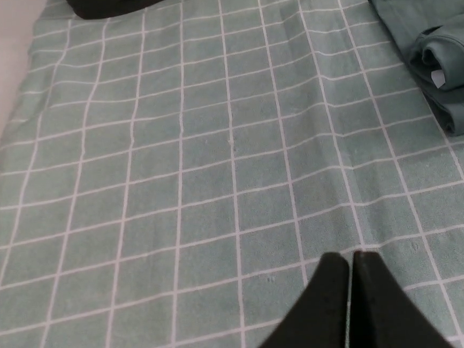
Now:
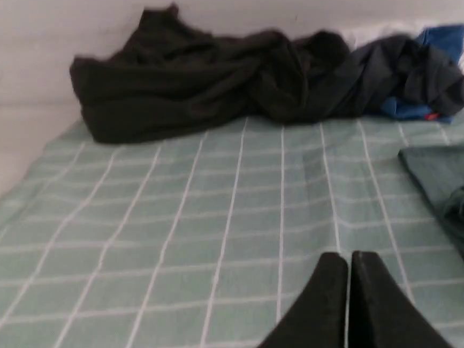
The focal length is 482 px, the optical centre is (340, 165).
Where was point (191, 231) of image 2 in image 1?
[198, 99]
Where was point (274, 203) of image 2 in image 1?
[263, 64]
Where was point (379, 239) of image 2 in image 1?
[358, 89]
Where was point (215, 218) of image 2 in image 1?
[216, 85]
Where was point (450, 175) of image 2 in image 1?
[415, 16]
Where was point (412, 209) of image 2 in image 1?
[384, 56]
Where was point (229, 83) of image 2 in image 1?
out of view
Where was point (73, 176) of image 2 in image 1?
[74, 58]
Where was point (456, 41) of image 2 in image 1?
out of view
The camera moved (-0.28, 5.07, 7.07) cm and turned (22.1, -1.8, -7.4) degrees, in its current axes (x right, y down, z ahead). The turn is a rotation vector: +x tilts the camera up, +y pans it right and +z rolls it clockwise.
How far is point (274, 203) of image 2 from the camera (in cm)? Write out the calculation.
Match in image 1: (263, 64)
Lens distortion: small
Corrected for the turn = (263, 64) rotated by (-22.1, 1.8, 7.4) degrees = (281, 244)
Parallax in y = 244 − 203 = 41 px
Pixels from centre = 244 − 165 = 79 px
Depth = (focal length × move down − pixels from centre × move ahead) / parallax = (482 × 5.07 − 79 × 7.07) / 41 = (2443.74 − 558.53) / 41 = 1885.21 / 41 = 46.0 cm
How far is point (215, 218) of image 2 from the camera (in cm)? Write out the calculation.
Match in image 1: (216, 85)
Lens distortion: small
Corrected for the turn = (216, 85) rotated by (-22.1, 1.8, 7.4) degrees = (231, 258)
Parallax in y = 258 − 218 = 40 px
Pixels from centre = 258 − 165 = 93 px
Depth = (focal length × move down − pixels from centre × move ahead) / parallax = (482 × 5.07 − 93 × 7.07) / 40 = (2443.74 − 657.51) / 40 = 1786.23 / 40 = 44.7 cm
